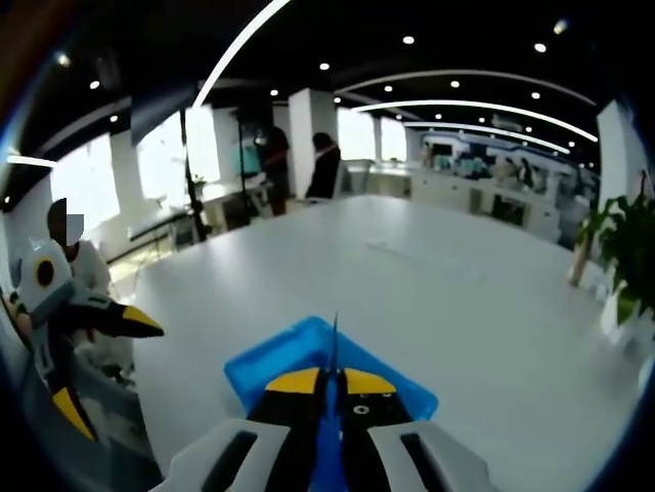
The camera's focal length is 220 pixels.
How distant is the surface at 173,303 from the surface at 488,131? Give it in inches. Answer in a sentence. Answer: The direct distance between the surface at 488,131 and the surface at 173,303 works out to 252.4 inches.
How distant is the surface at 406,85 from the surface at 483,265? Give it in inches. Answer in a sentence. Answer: The direct distance between the surface at 483,265 and the surface at 406,85 works out to 175.9 inches.
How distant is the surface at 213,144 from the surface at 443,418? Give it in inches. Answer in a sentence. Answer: The direct distance between the surface at 443,418 and the surface at 213,144 works out to 179.0 inches.
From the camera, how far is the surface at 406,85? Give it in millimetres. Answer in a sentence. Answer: The camera is separated from the surface at 406,85 by 2997 millimetres.
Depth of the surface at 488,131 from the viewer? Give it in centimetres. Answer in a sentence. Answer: The distance between the lens and the surface at 488,131 is 363.6 centimetres.
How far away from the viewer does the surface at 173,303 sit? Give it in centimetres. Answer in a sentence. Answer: The z-distance from the camera to the surface at 173,303 is 35.4 centimetres.
